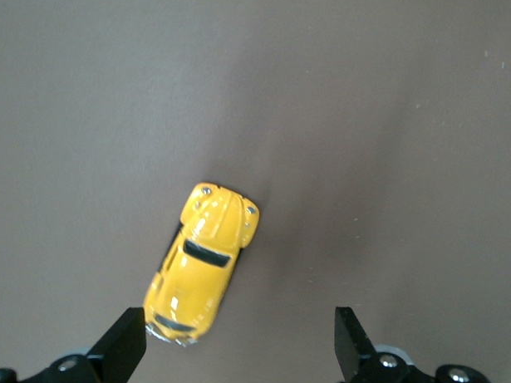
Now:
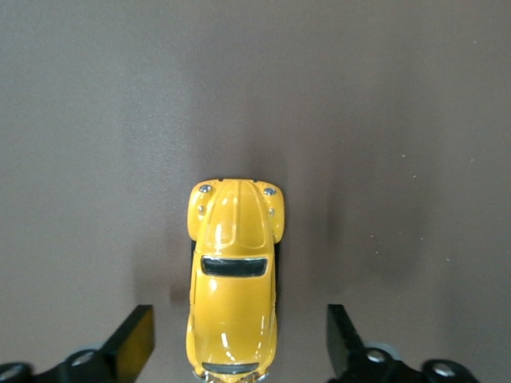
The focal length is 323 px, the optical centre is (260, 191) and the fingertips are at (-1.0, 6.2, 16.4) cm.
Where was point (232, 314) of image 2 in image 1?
[189, 287]
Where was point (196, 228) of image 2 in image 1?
[188, 216]
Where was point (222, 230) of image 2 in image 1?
[205, 224]
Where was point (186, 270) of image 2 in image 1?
[165, 242]
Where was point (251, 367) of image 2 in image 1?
[187, 329]
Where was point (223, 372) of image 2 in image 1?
[165, 325]
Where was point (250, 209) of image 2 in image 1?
[232, 217]
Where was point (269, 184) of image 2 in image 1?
[252, 204]
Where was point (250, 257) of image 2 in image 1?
[219, 251]
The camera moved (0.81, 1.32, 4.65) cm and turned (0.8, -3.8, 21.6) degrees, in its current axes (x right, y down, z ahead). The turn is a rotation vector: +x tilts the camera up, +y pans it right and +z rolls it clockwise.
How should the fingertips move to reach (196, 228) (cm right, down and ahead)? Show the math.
Match in image 1: (188, 216)
Lens distortion: small
With the camera's turn undone = (188, 216) rotated by (-0.8, 3.8, -21.6) degrees = (224, 241)
Shift in x = 224 - 196 = 28 px
Pixels from centre = 224 - 260 = -36 px
Depth = (focal length * move right - pixels from centre * move ahead) / shift = (323 * 0.81 - (-36) * 4.65) / 28 = (261.63 - (-167.4)) / 28 = 429.03 / 28 = 15.3 cm
Right of the camera = (x - centre x) * depth / focal length = (196 - 260) * 15.3 / 323 = -3.0 cm
Down from the camera = (y - centre y) * depth / focal length = (228 - 191) * 15.3 / 323 = 1.8 cm
Offset = (right, down, depth) - fingertips = (-3.0, 1.8, 15.3) - (-1.0, 6.2, 16.4) = (-2.0, -4.4, -1.1) cm
Between the fingers? no
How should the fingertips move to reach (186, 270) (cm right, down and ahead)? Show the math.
Match in image 1: (165, 242)
Lens distortion: small
With the camera's turn undone = (165, 242) rotated by (-0.8, 3.8, -21.6) degrees = (213, 273)
Shift in x = 213 - 186 = 27 px
Pixels from centre = 213 - 260 = -47 px
Depth = (focal length * move right - pixels from centre * move ahead) / shift = (323 * 0.81 - (-47) * 4.65) / 27 = (261.63 - (-218.55)) / 27 = 480.18 / 27 = 17.8 cm
Right of the camera = (x - centre x) * depth / focal length = (186 - 260) * 17.8 / 323 = -4.1 cm
Down from the camera = (y - centre y) * depth / focal length = (270 - 191) * 17.8 / 323 = 4.4 cm
Offset = (right, down, depth) - fingertips = (-4.1, 4.4, 17.8) - (-1.0, 6.2, 16.4) = (-3.1, -1.8, 1.4) cm
Between the fingers? no
